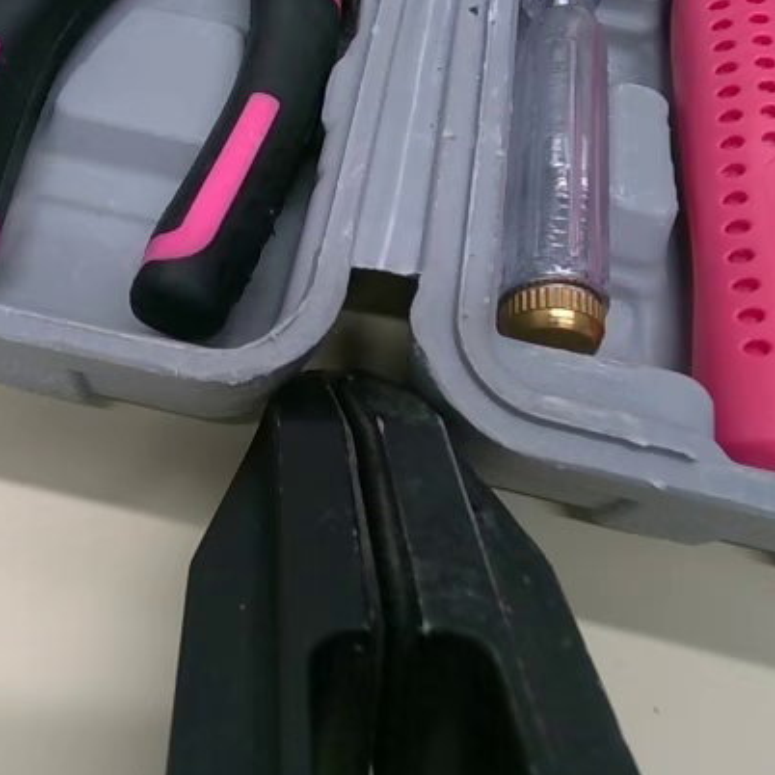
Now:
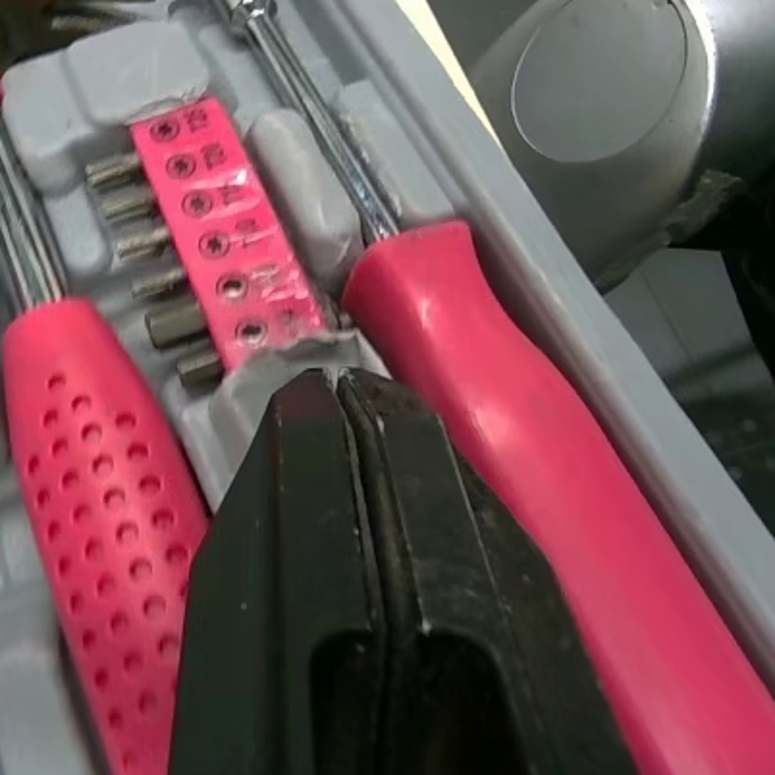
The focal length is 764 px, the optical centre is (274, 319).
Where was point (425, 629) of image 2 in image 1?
on the gripper
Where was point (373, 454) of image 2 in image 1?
on the gripper
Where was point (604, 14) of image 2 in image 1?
out of view
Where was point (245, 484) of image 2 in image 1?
on the gripper
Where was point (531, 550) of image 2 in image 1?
on the gripper
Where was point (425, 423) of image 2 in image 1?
on the gripper
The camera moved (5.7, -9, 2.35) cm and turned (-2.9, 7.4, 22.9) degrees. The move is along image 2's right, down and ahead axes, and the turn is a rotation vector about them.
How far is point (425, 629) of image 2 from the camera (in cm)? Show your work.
Same point in image 1: it moves with the camera, so can't triangulate
Depth by eye ≈ 5.6 cm
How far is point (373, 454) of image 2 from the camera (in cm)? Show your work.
Same point in image 1: it moves with the camera, so can't triangulate
Depth by eye ≈ 7.3 cm
